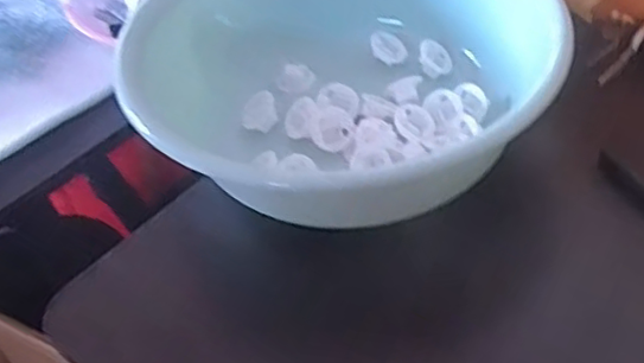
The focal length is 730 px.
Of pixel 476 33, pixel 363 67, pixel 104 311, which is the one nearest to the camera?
pixel 104 311

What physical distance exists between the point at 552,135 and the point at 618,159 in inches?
2.07

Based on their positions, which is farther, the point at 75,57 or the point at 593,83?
the point at 75,57

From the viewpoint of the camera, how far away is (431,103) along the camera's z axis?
0.56 m

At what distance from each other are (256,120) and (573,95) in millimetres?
250

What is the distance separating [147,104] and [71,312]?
148 millimetres

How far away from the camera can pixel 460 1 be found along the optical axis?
0.57 meters

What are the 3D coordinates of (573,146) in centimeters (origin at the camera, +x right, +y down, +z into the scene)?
(18.9, -2.7, 53.3)

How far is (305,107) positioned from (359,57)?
0.306 ft

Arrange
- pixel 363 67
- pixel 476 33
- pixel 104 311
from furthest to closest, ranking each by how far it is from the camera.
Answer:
1. pixel 363 67
2. pixel 476 33
3. pixel 104 311

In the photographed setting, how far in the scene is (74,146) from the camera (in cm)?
60.9

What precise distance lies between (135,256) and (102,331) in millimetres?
55

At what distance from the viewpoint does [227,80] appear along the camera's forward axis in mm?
595

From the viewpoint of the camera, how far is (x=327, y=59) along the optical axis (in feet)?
2.06

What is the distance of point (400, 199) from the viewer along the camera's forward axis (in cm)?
48.2

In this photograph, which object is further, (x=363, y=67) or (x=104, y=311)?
(x=363, y=67)

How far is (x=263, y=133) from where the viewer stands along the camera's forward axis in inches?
22.93

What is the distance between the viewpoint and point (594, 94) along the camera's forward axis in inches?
22.33

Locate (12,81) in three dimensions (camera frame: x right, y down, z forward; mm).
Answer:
(-257, -84, 667)

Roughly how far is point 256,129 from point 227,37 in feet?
0.25

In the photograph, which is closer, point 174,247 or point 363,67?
point 174,247

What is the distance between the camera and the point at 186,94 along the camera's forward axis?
0.56m

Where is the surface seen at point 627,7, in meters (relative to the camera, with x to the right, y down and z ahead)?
(0.267, -0.153, 0.618)
